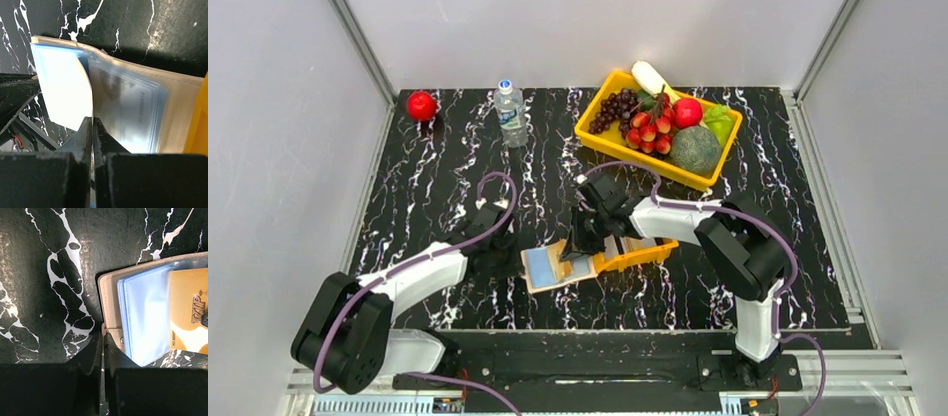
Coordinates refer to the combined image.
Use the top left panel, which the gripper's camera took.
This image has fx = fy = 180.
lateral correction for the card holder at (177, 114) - Right.
